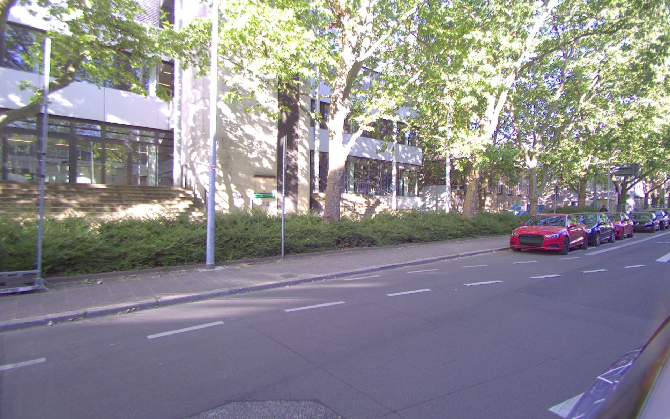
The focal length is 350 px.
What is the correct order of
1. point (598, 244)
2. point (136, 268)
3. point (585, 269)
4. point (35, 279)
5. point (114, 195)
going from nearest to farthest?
point (35, 279)
point (136, 268)
point (585, 269)
point (114, 195)
point (598, 244)

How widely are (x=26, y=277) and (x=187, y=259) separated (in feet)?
9.43

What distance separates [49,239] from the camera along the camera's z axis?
670 cm

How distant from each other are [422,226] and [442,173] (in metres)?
26.9

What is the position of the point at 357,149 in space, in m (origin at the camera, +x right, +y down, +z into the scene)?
(2.27, -4.54, 28.99)

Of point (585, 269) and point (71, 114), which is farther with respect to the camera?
point (71, 114)

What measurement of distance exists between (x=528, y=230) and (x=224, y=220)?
1047 cm

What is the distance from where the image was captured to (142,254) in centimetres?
734

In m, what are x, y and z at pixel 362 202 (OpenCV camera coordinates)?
(2.00, -0.19, 21.87)

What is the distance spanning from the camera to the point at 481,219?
17.2 metres

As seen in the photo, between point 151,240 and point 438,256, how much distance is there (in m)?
8.00

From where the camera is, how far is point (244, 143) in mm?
17324

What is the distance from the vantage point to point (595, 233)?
14920 millimetres

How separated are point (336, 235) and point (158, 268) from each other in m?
5.12

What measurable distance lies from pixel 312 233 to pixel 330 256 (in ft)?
3.59

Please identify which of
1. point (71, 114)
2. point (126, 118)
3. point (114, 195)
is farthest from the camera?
point (126, 118)

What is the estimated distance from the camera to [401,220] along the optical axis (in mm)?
14278

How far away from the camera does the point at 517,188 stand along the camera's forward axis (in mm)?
55312

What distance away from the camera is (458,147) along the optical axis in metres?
15.0

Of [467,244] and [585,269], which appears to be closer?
[585,269]

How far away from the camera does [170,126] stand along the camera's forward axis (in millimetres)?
19284

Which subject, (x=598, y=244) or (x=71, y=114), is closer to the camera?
(x=598, y=244)

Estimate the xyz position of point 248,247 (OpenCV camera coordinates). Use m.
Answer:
(-2.15, 1.06, 9.05)
